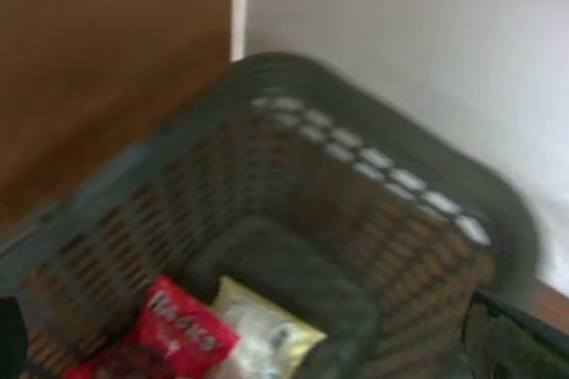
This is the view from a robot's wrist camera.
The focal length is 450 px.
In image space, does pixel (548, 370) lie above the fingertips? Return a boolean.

false

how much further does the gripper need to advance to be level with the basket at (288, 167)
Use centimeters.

40.0 centimeters

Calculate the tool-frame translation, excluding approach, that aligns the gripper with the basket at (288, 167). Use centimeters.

4.8 centimeters to the right, then 16.7 centimeters down

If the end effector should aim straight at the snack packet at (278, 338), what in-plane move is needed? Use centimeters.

3.4 centimeters to the right, then 31.4 centimeters down

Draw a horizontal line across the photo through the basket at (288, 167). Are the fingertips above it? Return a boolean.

false

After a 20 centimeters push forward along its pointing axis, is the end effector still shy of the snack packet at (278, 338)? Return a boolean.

true

